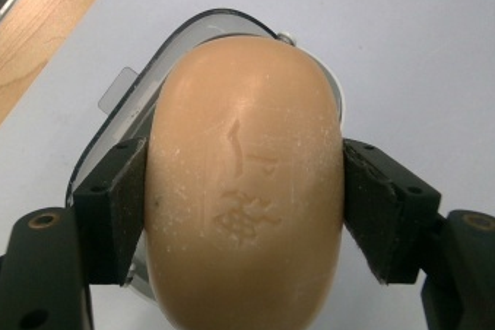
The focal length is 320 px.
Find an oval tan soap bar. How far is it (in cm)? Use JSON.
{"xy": [244, 192], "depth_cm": 7.6}
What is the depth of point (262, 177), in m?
0.077
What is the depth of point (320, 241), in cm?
8.1
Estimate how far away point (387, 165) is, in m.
0.082
